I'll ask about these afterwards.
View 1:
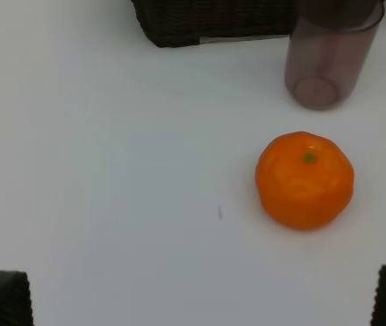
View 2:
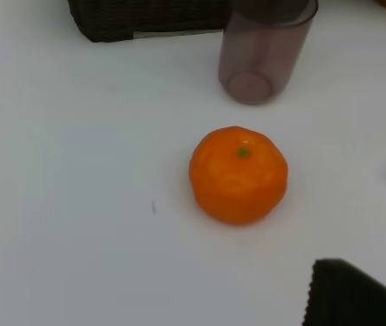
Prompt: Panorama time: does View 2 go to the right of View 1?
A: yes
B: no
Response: A

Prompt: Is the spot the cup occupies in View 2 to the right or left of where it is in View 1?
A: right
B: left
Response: B

